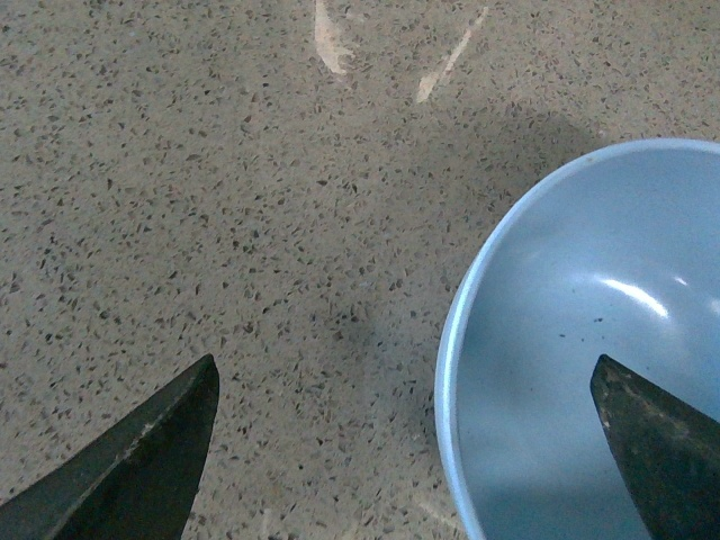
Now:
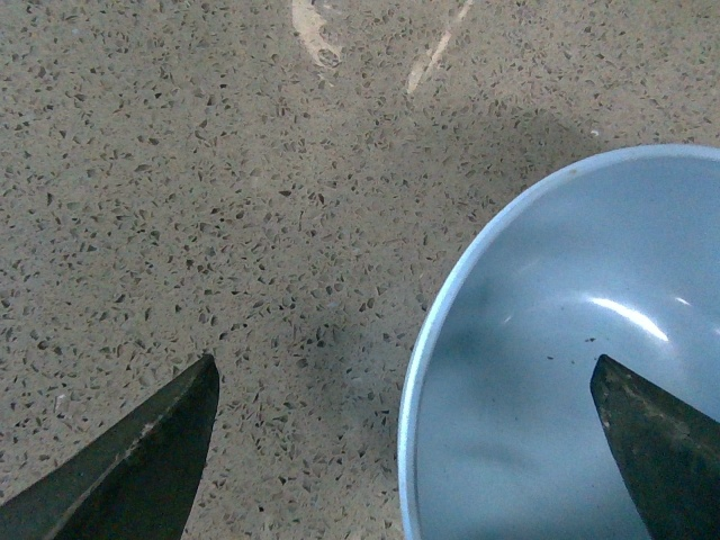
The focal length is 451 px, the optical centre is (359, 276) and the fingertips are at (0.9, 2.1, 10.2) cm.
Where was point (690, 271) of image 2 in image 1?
[689, 254]
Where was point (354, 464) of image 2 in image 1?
[385, 428]
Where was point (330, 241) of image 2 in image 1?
[362, 226]
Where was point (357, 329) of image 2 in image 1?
[387, 306]
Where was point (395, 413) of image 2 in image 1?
[422, 383]
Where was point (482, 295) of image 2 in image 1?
[501, 276]
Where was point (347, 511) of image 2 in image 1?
[378, 470]
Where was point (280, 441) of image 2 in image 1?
[318, 406]
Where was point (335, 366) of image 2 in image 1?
[367, 339]
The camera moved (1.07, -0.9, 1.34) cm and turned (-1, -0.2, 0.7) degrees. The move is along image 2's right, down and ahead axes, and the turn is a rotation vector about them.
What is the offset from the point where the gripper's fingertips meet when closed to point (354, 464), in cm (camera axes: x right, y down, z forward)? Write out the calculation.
Same point in image 1: (385, 428)
Lens distortion: small
With the camera's turn undone = (385, 428) rotated by (1, 0.2, -0.7) degrees = (388, 419)
Shift in y = 419 − 464 = -45 px
Pixels from centre = 419 − 276 = 143 px
Depth = (focal length × move down − pixels from centre × move ahead) ÷ shift = (451 × (-0.9) − 143 × 1.34) ÷ (-45) = (-405.9 − 191.62) ÷ (-45) = -597.52 ÷ (-45) = 13.3 cm
Right of the camera = (x − centre x) × depth ÷ focal length = (354 − 359) × 13.3 ÷ 451 = -0.1 cm
Down from the camera = (y − centre y) × depth ÷ focal length = (464 − 276) × 13.3 ÷ 451 = 5.5 cm
Offset = (right, down, depth) − fingertips = (-0.1, 5.5, 13.3) − (0.9, 2.1, 10.2) = (-1.0, 3.4, 3.1) cm
Between the fingers? no
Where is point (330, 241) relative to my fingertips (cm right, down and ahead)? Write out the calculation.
Same point in image 1: (362, 226)
Lens distortion: small
With the camera's turn undone = (362, 226) rotated by (1, 0.2, -0.7) degrees = (363, 218)
Shift in x = 363 − 330 = 33 px
Pixels from centre = 363 − 359 = 4 px
Depth = (focal length × move right − pixels from centre × move ahead) ÷ shift = (451 × 1.07 − 4 × 1.34) ÷ 33 = (482.57 − 5.36) ÷ 33 = 477.21 ÷ 33 = 14.5 cm
Right of the camera = (x − centre x) × depth ÷ focal length = (330 − 359) × 14.5 ÷ 451 = -0.9 cm
Down from the camera = (y − centre y) × depth ÷ focal length = (241 − 276) × 14.5 ÷ 451 = -1.1 cm
Offset = (right, down, depth) − fingertips = (-0.9, -1.1, 14.5) − (0.9, 2.1, 10.2) = (-1.8, -3.2, 4.3) cm
Between the fingers? no
